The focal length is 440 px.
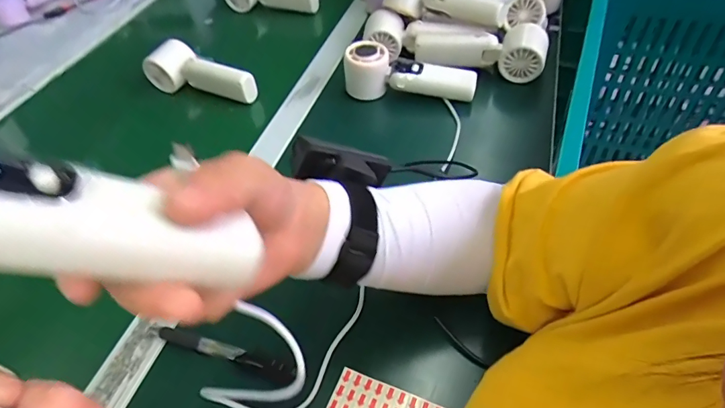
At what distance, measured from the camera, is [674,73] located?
650mm

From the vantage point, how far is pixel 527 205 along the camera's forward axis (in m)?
0.291

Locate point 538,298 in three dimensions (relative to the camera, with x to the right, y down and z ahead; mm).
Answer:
(106, 57, 267)

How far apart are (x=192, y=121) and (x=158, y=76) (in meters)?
0.078

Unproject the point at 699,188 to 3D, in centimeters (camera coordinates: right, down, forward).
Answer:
(14.9, -0.7, 19.5)

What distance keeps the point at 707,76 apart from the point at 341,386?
0.670 m

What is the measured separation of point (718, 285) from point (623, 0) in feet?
1.868

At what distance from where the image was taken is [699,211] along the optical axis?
0.190 metres

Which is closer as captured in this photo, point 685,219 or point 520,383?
point 685,219

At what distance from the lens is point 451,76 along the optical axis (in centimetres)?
54.5

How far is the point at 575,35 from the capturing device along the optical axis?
0.698 meters

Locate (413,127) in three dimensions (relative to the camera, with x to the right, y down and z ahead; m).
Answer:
(0.067, -0.101, 0.577)

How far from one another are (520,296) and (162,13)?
107.1 centimetres

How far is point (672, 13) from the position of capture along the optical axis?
59.2cm

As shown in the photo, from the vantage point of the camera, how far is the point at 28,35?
2.653 ft

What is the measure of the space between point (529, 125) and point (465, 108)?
9.6 cm

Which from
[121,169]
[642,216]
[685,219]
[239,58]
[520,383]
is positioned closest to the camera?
[685,219]

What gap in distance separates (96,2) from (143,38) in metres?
0.236

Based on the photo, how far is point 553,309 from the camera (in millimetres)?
266

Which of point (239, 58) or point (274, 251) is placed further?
point (239, 58)

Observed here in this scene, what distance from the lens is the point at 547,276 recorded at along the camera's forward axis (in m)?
0.255

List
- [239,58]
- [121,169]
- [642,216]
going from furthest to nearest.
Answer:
[239,58], [121,169], [642,216]

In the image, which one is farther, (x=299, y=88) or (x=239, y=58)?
(x=239, y=58)
